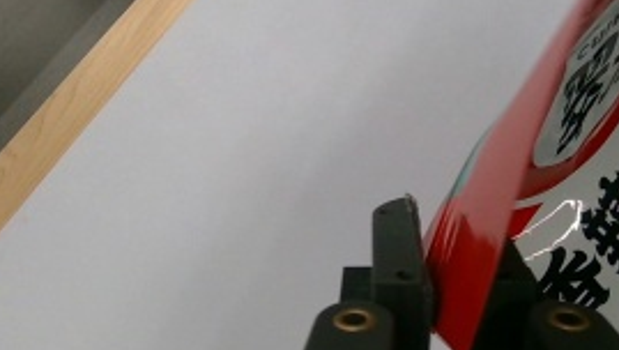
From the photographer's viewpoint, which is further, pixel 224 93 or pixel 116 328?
pixel 224 93

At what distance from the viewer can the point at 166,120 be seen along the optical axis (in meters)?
0.358

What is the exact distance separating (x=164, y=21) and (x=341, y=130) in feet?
0.748

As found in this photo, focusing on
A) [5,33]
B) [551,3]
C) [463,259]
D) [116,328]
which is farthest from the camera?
[5,33]

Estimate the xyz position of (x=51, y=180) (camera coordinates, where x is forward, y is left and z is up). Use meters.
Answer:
(0.362, 0.171, -0.005)

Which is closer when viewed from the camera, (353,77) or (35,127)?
(353,77)

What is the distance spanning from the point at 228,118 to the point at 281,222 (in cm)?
9.2

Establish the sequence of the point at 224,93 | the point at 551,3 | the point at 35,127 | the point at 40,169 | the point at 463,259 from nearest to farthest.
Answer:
the point at 463,259 → the point at 551,3 → the point at 224,93 → the point at 40,169 → the point at 35,127

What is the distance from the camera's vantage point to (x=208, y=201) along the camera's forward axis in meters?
0.309

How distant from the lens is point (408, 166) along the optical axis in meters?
0.276

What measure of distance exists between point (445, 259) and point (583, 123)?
74 millimetres

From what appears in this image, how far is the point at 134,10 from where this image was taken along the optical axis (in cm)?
47.5

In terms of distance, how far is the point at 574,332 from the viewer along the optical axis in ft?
0.211

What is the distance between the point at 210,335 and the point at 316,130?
13.3 centimetres

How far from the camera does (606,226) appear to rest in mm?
140

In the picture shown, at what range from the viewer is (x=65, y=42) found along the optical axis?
1581 millimetres

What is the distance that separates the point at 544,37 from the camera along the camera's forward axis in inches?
11.52

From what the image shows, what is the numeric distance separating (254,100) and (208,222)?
0.293 feet

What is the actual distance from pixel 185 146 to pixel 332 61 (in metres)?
0.111

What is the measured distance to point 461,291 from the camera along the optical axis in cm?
7.9

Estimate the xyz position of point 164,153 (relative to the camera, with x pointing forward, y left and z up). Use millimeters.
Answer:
(342, 92, 13)

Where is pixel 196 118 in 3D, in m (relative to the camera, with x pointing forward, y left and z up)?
(0.349, 0.073, 0.037)

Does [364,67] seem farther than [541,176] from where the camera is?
Yes
